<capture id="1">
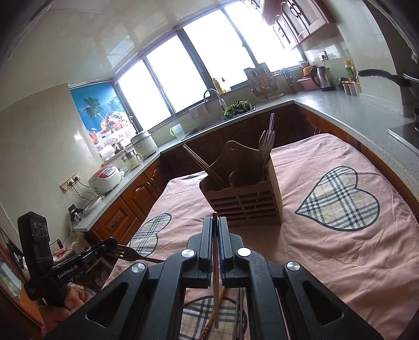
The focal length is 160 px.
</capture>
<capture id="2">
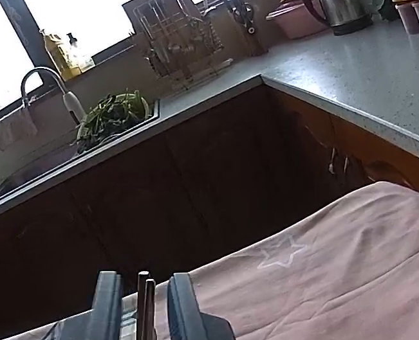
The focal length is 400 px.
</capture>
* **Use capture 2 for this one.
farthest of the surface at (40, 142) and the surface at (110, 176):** The surface at (40, 142)
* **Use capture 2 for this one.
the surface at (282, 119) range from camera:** 1170 millimetres
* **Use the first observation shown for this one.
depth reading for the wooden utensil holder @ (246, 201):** 317 millimetres
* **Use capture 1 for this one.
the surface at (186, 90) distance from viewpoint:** 1974 millimetres
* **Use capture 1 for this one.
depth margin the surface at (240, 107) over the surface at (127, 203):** 294 millimetres
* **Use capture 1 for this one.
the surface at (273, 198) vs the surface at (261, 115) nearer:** The surface at (273, 198)
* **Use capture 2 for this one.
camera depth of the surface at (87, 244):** 1302 millimetres
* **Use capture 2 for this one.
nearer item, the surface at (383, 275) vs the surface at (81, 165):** The surface at (383, 275)
